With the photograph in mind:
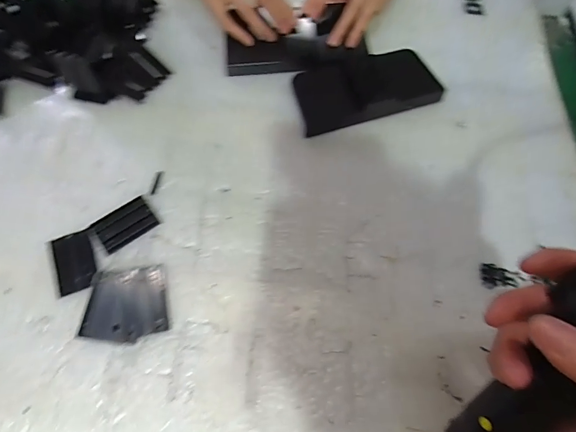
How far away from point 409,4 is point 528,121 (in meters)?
0.218

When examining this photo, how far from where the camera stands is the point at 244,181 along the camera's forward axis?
37.5 centimetres

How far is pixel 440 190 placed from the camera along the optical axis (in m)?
0.382

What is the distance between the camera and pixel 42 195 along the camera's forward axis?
0.361 m

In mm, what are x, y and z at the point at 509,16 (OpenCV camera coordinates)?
(292, -263, 493)

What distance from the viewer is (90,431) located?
0.927 feet

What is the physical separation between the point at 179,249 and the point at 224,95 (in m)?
0.181

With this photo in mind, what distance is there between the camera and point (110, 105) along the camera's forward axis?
15.96 inches

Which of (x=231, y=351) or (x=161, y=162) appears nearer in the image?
(x=231, y=351)

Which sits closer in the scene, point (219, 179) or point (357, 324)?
point (357, 324)

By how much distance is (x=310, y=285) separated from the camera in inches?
13.18

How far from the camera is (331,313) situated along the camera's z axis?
0.326m

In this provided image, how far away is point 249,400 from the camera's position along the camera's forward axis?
29.6 cm

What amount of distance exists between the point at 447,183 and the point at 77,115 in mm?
395

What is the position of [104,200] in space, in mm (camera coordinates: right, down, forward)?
(-174, -14, 355)

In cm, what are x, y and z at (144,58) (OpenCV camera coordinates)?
(-16.2, -17.8, 42.4)

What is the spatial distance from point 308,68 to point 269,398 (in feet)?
1.082

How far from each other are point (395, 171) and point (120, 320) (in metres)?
0.292

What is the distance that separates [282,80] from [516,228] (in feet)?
0.934

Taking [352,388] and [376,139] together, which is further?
[376,139]

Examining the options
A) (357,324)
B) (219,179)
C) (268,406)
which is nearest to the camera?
(268,406)

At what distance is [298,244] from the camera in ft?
1.144

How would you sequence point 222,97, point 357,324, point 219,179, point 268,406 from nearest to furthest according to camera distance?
point 268,406
point 357,324
point 219,179
point 222,97
